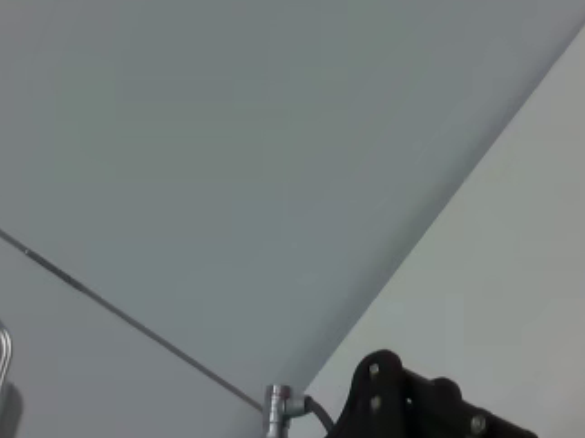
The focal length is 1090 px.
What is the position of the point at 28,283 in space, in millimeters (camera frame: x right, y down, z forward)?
(-169, 41, 697)

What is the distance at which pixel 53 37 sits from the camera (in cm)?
66.2

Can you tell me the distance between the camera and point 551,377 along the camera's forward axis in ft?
1.90

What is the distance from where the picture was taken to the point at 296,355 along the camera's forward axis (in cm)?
77.0

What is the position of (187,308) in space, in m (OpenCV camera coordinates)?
(-0.070, 0.060, 0.736)

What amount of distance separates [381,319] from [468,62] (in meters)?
0.19

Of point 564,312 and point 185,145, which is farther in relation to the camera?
point 185,145

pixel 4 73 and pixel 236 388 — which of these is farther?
pixel 236 388

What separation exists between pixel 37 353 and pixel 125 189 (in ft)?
0.40

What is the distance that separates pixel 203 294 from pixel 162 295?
29 millimetres

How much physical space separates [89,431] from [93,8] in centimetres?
28.1

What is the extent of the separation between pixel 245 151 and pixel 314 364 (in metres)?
0.16

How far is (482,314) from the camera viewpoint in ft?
2.15

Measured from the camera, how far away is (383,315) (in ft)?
2.42

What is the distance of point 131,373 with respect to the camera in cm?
73.5

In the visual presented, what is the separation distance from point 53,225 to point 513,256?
0.29 m

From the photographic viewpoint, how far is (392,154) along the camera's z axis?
75.5 centimetres

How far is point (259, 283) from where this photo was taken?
0.75m

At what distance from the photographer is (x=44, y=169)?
26.83 inches

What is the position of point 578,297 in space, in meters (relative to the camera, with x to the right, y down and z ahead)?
(0.152, 0.041, 0.597)
